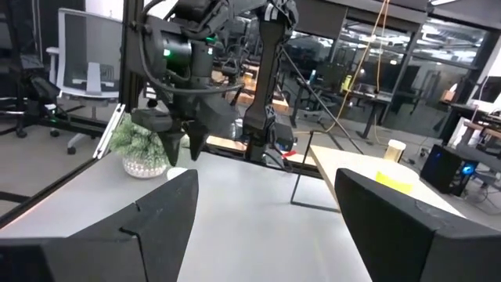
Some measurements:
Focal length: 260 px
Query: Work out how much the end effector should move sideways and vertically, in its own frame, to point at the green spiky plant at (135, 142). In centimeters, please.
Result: Move the gripper 23.3cm to the left and 12.4cm down.
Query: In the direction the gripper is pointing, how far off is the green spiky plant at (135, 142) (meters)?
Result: Estimated 0.364m.
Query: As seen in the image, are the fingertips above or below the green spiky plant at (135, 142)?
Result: In the image, the fingertips are below the green spiky plant at (135, 142).
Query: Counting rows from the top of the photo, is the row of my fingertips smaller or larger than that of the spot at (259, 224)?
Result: The row number is smaller for the fingertips.
